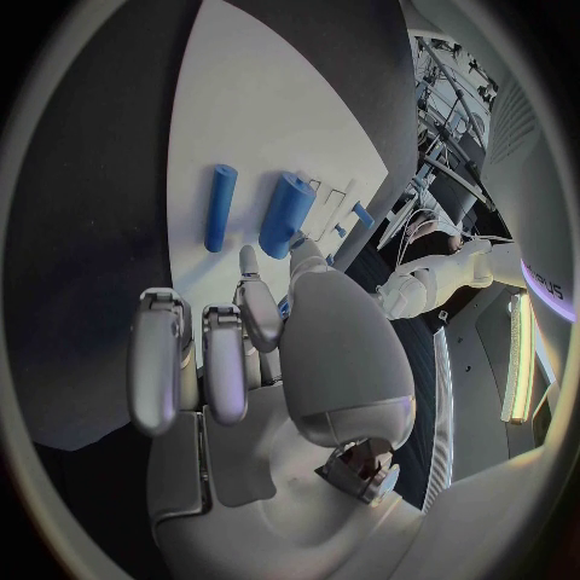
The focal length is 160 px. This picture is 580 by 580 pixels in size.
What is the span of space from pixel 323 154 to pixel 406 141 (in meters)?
0.289

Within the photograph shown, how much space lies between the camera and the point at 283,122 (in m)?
0.091

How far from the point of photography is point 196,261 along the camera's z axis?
12.5cm

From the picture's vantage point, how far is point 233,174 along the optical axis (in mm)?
84

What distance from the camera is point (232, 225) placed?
0.423 ft

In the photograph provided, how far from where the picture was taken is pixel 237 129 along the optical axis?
0.254ft

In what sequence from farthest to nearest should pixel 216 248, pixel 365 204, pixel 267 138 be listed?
pixel 365 204, pixel 216 248, pixel 267 138

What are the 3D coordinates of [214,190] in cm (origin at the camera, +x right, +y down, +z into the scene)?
(-4.4, -4.8, 8.7)

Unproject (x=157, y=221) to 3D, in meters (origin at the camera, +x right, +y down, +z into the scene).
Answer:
(-0.084, -0.035, 0.083)

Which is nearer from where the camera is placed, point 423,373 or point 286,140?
point 286,140

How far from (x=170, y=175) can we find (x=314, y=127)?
11.3 cm

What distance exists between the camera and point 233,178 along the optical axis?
8.4 centimetres

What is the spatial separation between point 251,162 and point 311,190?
53mm

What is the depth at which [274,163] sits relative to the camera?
113 mm

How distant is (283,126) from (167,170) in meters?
0.081

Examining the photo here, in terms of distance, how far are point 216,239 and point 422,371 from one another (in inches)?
95.92

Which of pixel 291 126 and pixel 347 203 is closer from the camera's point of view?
pixel 291 126

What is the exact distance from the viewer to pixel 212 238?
0.109 meters

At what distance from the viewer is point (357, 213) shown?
0.263 m

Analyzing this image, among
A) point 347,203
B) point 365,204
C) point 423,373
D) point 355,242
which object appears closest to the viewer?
point 347,203

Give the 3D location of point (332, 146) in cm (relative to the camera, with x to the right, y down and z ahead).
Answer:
(4.8, -11.7, 13.8)

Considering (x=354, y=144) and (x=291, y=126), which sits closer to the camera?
(x=291, y=126)

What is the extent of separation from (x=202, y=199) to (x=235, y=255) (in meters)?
0.067
